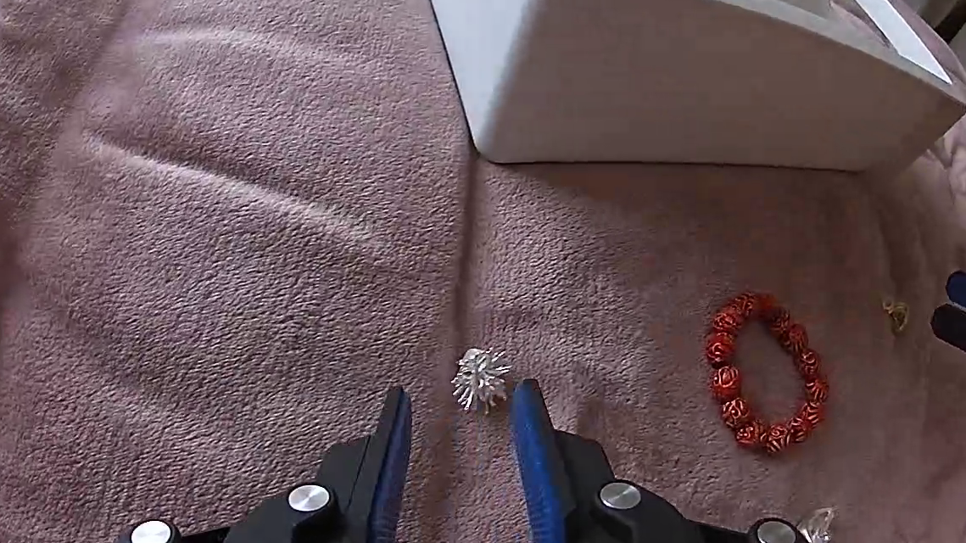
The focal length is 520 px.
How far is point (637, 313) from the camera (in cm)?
18.5
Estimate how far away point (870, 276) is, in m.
0.228
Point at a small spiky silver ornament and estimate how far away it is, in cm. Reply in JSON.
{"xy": [480, 379], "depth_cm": 16.1}
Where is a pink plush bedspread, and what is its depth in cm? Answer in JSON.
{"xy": [114, 193], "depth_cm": 15.4}
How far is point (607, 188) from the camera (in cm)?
20.8
